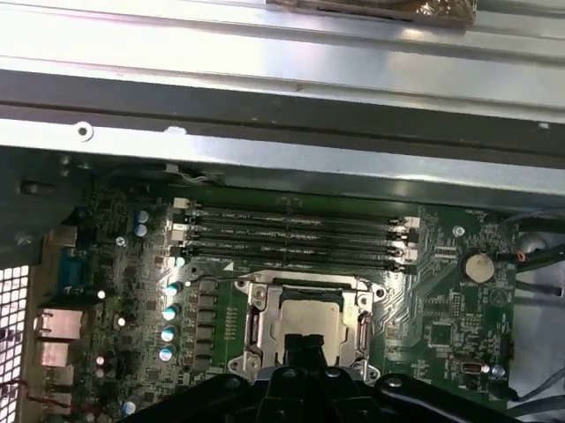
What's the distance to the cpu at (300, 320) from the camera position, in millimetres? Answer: 228
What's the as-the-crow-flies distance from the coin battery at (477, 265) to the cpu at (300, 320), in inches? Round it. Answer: 5
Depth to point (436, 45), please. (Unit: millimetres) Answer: 271
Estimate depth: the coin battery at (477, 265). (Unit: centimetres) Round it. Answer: 24
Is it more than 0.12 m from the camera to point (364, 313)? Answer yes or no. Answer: Yes
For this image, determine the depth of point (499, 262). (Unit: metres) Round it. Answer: 0.24
